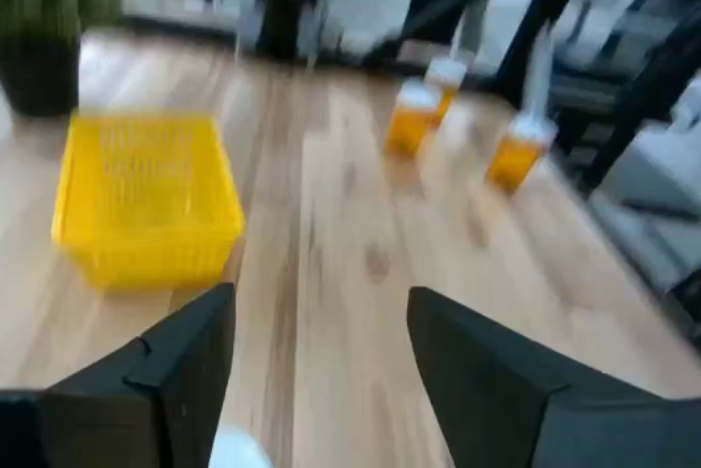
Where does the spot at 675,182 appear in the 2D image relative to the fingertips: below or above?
Above
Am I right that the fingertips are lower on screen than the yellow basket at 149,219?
Yes
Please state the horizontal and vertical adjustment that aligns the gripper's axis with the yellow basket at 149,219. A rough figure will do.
Left 12 cm, down 5 cm
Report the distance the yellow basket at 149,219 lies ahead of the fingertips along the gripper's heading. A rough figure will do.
23 cm
